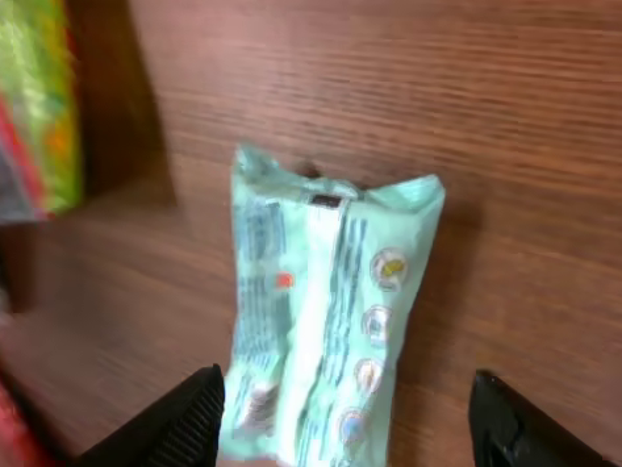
Which has more distance from the camera: the point at (112, 45) or the point at (606, 28)? the point at (112, 45)
What's the z-distance of the point at (476, 162) from the camera? roughly 14.6 centimeters
Does the point at (196, 329) or the point at (326, 374) sit farther from the camera? the point at (196, 329)
What's the distance from my viewpoint to the point at (585, 225)? roughly 13.1 centimeters
Depth of the point at (604, 312) from the viewer? roughly 13.0 centimeters
Q: distance between the point at (196, 329) and the point at (585, 225)? roughly 17.1 centimeters
Could you work out the distance between the point at (606, 28) and the point at (604, 312)? roughly 9.1 centimeters
